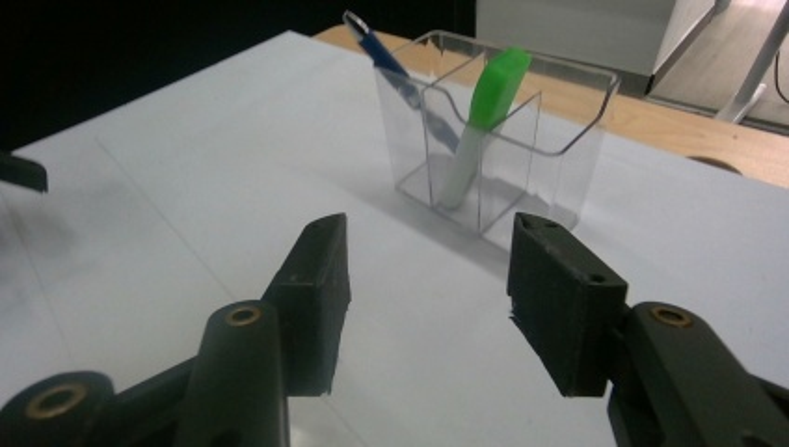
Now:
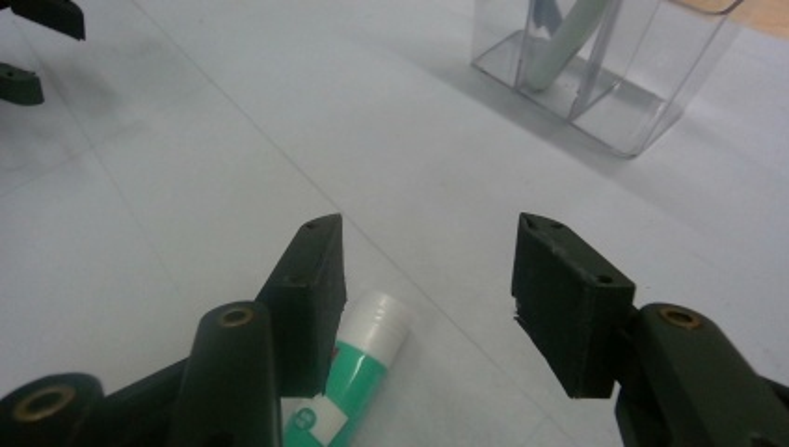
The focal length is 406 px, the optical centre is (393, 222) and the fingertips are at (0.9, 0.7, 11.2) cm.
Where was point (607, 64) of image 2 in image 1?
[509, 179]
